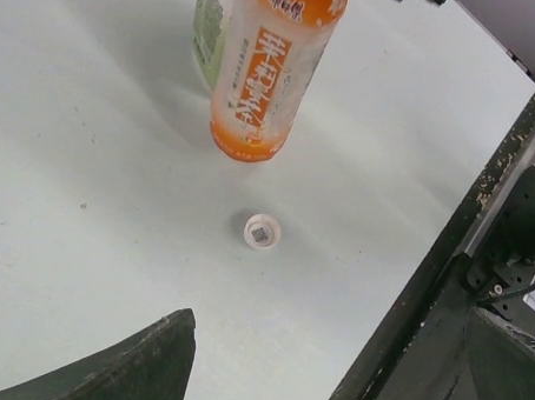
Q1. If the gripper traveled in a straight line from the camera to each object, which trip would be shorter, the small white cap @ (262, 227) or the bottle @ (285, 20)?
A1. The bottle

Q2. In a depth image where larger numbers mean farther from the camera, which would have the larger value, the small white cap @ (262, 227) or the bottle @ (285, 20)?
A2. The small white cap

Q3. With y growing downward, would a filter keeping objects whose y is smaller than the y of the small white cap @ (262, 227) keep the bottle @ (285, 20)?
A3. Yes

